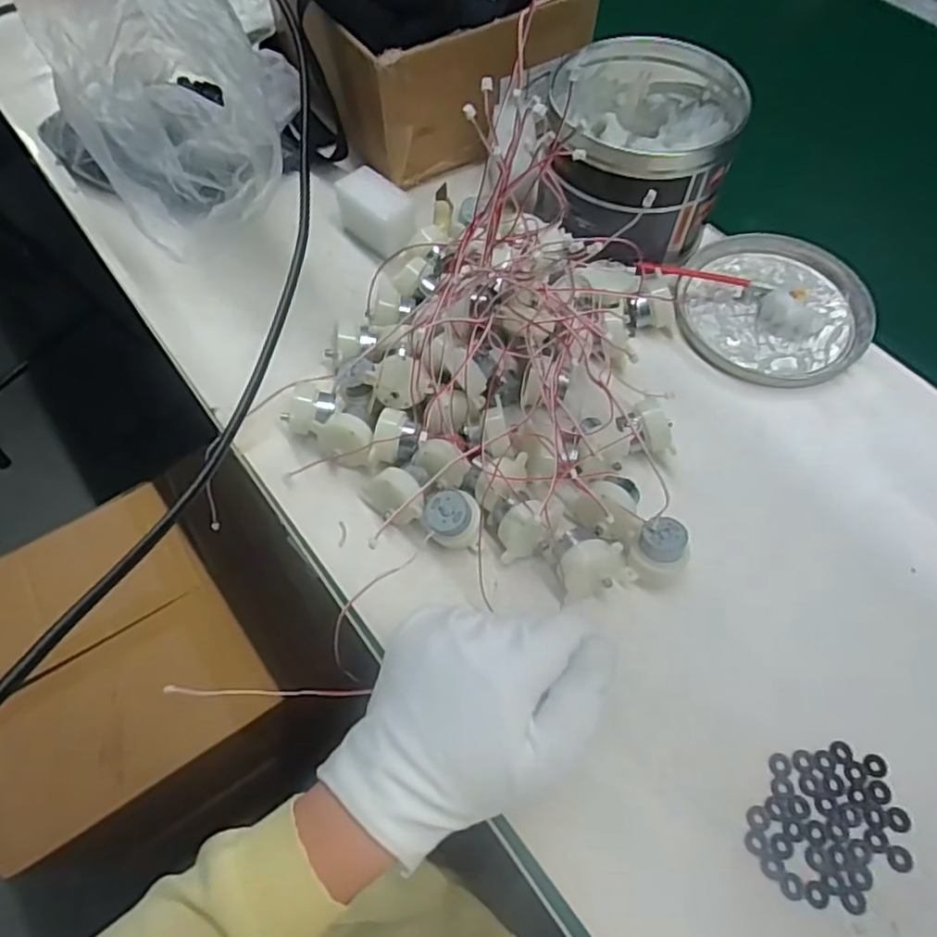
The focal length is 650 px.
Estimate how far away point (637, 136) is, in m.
0.410
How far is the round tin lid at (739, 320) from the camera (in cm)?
46.0
